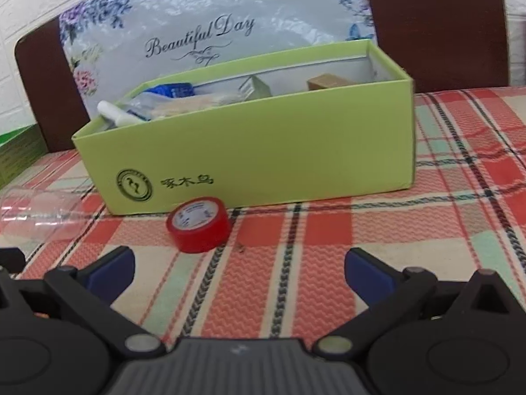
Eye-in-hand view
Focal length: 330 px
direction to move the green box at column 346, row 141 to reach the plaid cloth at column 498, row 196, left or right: right
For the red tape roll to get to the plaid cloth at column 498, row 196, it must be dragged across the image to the right.
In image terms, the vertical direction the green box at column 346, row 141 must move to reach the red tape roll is down.
